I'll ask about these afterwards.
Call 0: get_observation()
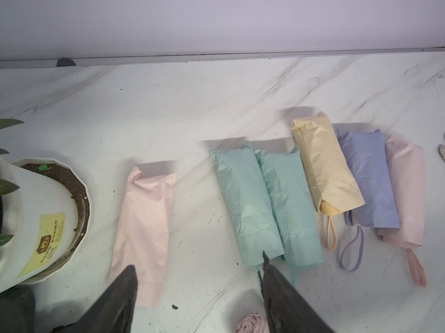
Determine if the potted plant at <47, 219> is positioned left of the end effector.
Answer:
yes
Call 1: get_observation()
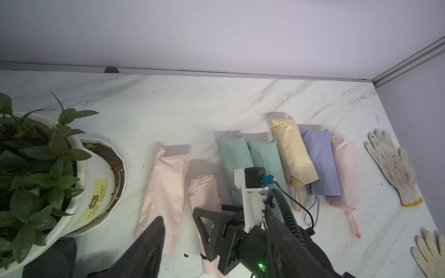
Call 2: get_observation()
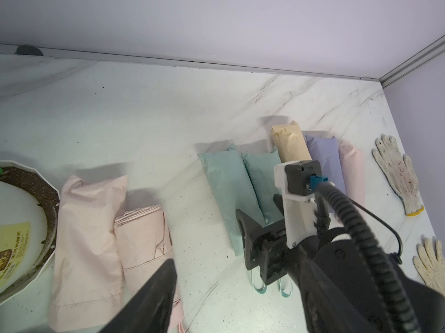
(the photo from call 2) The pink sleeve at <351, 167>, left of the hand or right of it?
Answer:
right
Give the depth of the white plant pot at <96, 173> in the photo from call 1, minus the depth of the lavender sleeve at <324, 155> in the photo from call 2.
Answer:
-17.7 cm
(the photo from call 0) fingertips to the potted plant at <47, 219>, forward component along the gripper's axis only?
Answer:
10.7 cm
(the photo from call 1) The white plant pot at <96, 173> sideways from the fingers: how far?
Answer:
left by 18.7 cm
